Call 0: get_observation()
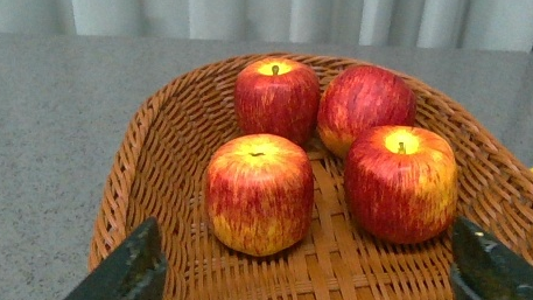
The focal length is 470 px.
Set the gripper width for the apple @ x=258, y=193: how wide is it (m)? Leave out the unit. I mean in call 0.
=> 0.063
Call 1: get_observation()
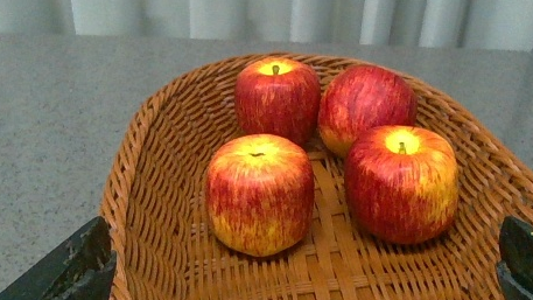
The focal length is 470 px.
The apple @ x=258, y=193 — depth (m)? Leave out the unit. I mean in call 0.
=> 0.250
